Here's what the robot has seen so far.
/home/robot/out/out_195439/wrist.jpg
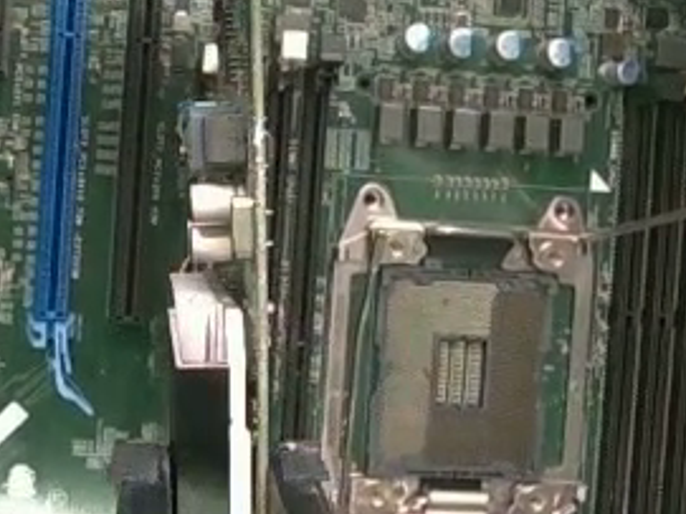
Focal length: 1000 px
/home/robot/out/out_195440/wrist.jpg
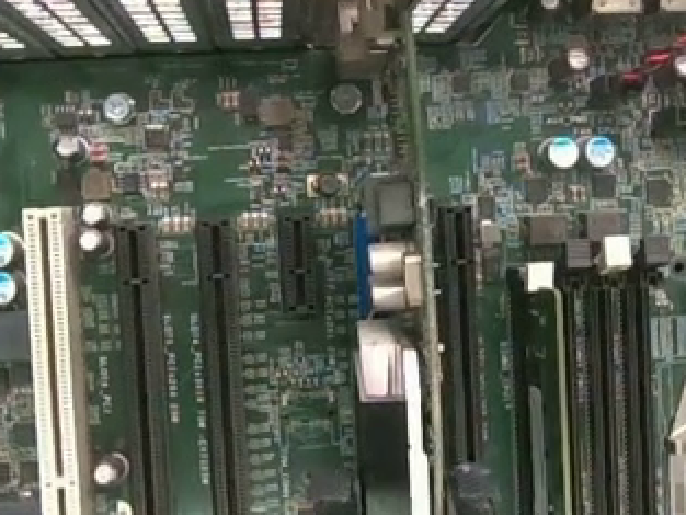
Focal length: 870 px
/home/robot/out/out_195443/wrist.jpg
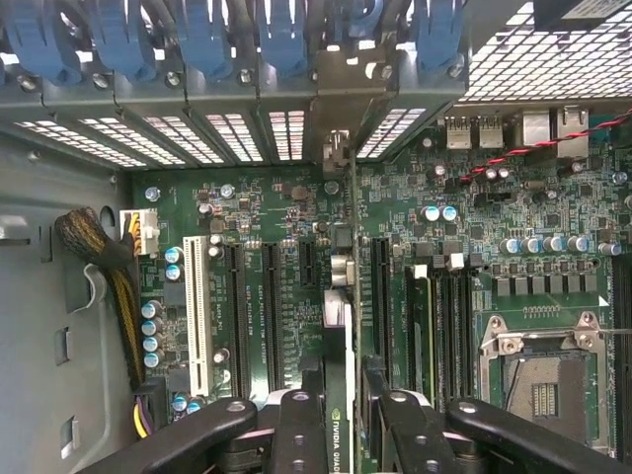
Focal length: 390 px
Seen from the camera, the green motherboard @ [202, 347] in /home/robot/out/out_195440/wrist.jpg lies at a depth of 8.8 inches.
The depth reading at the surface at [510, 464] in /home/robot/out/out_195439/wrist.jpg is 11.8 inches.
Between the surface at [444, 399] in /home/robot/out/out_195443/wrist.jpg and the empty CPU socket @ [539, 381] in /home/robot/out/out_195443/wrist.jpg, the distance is 2.3 inches.
